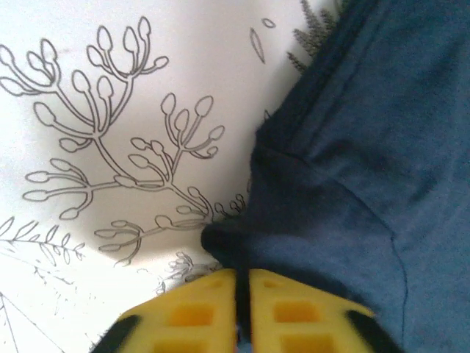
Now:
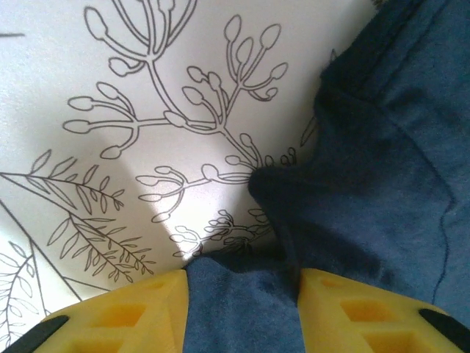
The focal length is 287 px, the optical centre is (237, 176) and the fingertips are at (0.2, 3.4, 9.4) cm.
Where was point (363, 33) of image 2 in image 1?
[287, 99]
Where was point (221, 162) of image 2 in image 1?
[173, 212]
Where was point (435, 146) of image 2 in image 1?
[366, 189]
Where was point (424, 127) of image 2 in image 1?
[353, 174]
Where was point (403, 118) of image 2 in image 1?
[331, 168]
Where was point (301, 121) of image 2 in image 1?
[244, 171]
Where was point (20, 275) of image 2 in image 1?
out of view
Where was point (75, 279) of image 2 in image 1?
[45, 324]
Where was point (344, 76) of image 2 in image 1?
[272, 136]
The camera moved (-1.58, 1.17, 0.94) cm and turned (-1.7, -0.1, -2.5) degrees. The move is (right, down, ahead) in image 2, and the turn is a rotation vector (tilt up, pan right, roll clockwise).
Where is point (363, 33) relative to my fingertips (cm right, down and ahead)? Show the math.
Match in image 1: (287, 99)
Lens distortion: small
Corrected for the turn = (287, 99) rotated by (1.7, 0.1, 2.5) degrees = (291, 92)
Parallax in x = 291 - 363 = -72 px
Pixels from centre = 291 - 237 = 54 px
Depth = (focal length * move right - pixels from centre * move ahead) / parallax = (287 * (-1.58) - 54 * 0.94) / (-72) = (-453.46 - 50.76) / (-72) = -504.22 / (-72) = 7.0 cm
Right of the camera = (x - centre x) * depth / focal length = (363 - 237) * 7.0 / 287 = 3.1 cm
Down from the camera = (y - centre y) * depth / focal length = (33 - 176) * 7.0 / 287 = -3.5 cm
Offset = (right, down, depth) - fingertips = (3.1, -3.5, 7.0) - (0.2, 3.4, 9.4) = (2.9, -6.9, -2.4) cm
Is that point where the fingertips would close? no
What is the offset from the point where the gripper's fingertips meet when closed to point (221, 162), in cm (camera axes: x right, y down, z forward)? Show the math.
Match in image 1: (173, 212)
Lens distortion: small
Corrected for the turn = (173, 212) rotated by (1.7, 0.1, 2.5) degrees = (172, 201)
Parallax in x = 172 - 221 = -49 px
Pixels from centre = 172 - 237 = -65 px
Depth = (focal length * move right - pixels from centre * move ahead) / parallax = (287 * (-1.58) - (-65) * 0.94) / (-49) = (-453.46 - (-61.1)) / (-49) = -392.36 / (-49) = 8.0 cm
Right of the camera = (x - centre x) * depth / focal length = (221 - 237) * 8.0 / 287 = -0.4 cm
Down from the camera = (y - centre y) * depth / focal length = (162 - 176) * 8.0 / 287 = -0.4 cm
Offset = (right, down, depth) - fingertips = (-0.4, -0.4, 8.0) - (0.2, 3.4, 9.4) = (-0.6, -3.8, -1.4) cm
Is that point where the fingertips would close? no
